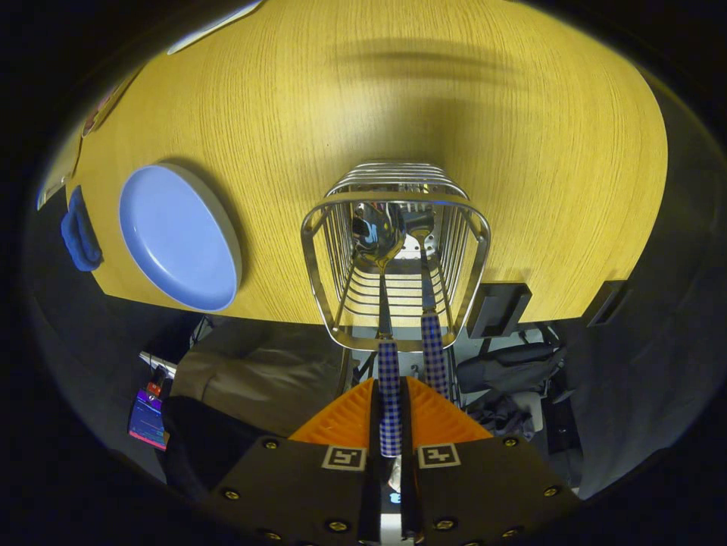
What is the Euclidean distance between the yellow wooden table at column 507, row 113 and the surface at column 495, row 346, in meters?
1.179 meters

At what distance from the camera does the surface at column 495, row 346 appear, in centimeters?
103.2 centimeters

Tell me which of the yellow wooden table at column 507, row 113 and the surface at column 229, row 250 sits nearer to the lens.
The yellow wooden table at column 507, row 113

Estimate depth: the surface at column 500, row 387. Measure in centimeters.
71.0 centimeters

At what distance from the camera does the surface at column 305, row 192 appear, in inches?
8.2 inches

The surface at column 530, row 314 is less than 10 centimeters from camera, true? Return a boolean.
False

